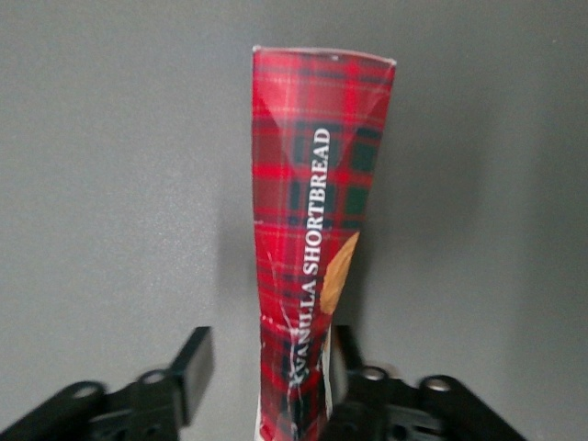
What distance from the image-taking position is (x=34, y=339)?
0.21m

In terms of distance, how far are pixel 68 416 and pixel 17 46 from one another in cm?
19.0

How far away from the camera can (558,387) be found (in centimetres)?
23.5

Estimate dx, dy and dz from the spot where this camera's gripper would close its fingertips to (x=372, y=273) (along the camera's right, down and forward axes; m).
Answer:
(0.058, -0.023, 0.052)

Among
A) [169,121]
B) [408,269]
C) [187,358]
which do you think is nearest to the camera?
[187,358]

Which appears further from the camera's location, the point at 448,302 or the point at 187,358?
the point at 448,302

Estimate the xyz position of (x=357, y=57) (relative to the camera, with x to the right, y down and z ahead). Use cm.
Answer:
(1.7, -4.7, 9.9)

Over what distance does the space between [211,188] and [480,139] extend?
15.8 centimetres

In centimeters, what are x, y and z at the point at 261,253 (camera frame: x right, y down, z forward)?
(-1.0, 0.8, 10.5)

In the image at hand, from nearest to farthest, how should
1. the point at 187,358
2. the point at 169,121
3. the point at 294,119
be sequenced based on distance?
the point at 294,119 → the point at 187,358 → the point at 169,121

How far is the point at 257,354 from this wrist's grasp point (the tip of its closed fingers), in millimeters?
64

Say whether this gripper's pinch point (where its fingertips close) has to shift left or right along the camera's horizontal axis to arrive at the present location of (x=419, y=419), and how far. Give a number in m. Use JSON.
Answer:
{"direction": "right", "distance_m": 0.047}

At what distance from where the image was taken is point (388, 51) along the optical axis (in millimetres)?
196

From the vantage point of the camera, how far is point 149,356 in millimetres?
216

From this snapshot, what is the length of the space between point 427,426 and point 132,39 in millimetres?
217

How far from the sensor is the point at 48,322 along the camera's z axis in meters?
0.21

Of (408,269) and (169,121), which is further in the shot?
(408,269)

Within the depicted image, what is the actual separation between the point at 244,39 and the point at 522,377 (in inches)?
10.60

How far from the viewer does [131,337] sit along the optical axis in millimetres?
214

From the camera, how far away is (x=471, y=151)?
207 mm

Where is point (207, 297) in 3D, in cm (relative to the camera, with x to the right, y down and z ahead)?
(-5.3, 4.3, 21.2)

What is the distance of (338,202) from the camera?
101 mm

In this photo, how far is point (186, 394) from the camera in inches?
4.82

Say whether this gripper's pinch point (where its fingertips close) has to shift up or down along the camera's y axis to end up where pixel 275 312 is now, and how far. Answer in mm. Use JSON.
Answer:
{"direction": "up", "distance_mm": 27}

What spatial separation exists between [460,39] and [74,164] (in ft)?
0.74

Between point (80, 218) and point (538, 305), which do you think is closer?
point (80, 218)

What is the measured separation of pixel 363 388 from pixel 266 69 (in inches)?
3.78
